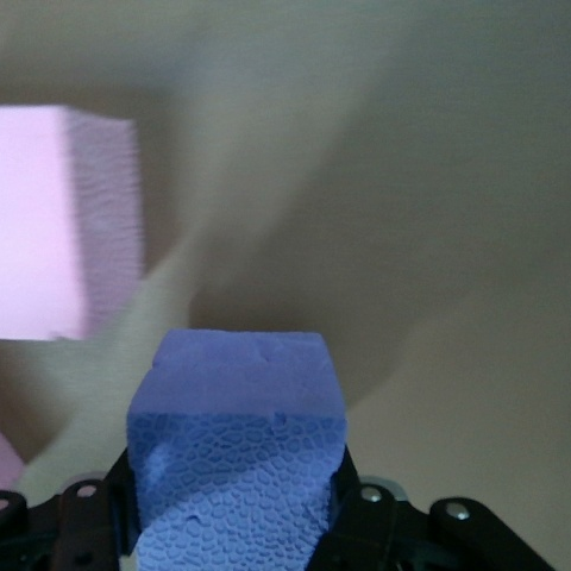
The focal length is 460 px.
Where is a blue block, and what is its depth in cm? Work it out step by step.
Position in the image: (237, 425)
Opposite edges: (129, 450), (343, 450)
Apparent size = 343 - 129 = 214 px
True size ~ 5.7 cm
Depth = focal length * true size / apparent size = 460 * 5.7 / 214 = 12.3 cm
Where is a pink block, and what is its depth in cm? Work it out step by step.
Position in the image: (12, 237)
Opposite edges: (13, 107), (13, 338)
Apparent size = 338 - 107 = 231 px
True size ~ 6.0 cm
Depth = focal length * true size / apparent size = 460 * 6.0 / 231 = 11.9 cm
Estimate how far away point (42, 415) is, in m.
0.202
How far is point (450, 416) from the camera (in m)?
0.206
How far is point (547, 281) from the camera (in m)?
0.188
